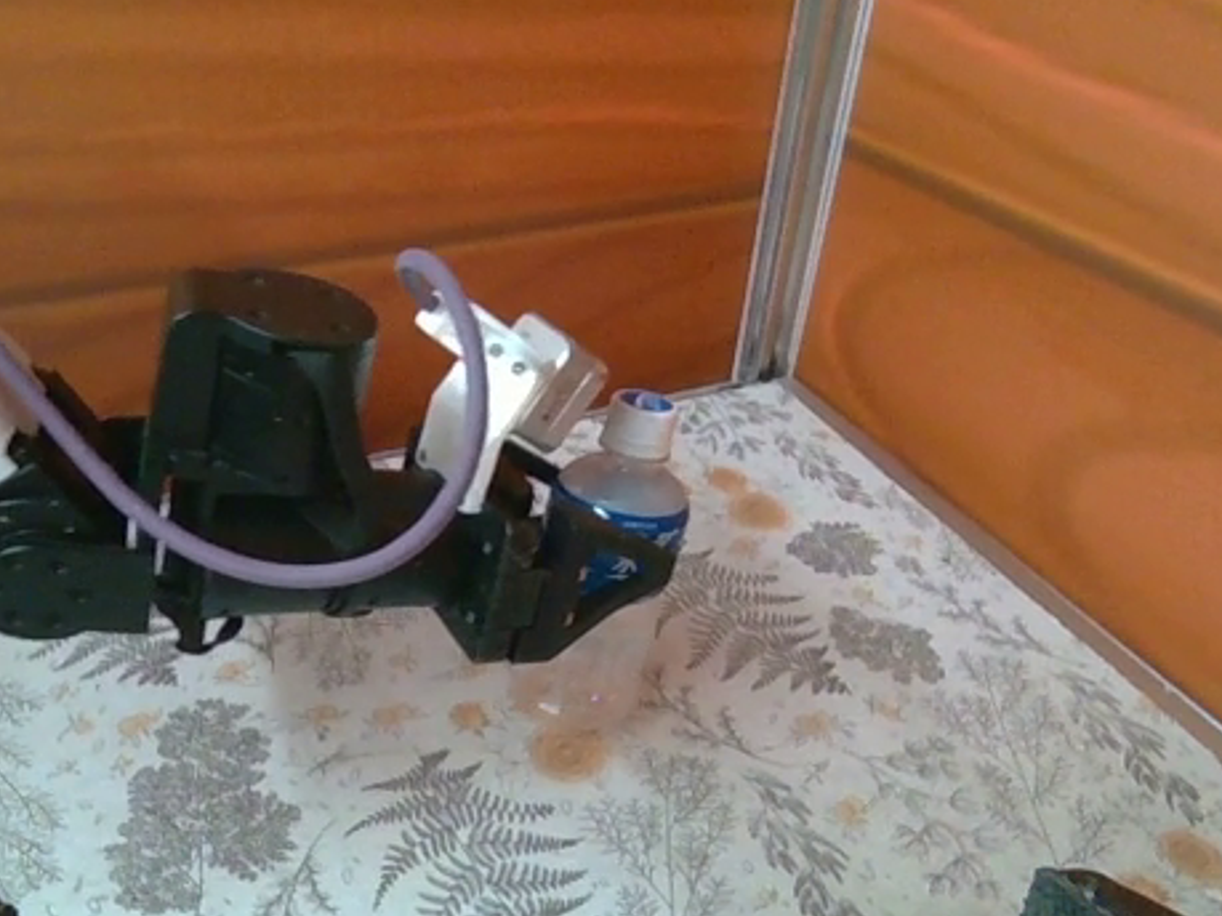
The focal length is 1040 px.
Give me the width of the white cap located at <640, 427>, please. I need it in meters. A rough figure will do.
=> 0.03 m
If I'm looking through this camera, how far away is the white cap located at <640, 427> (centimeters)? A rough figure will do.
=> 44 cm
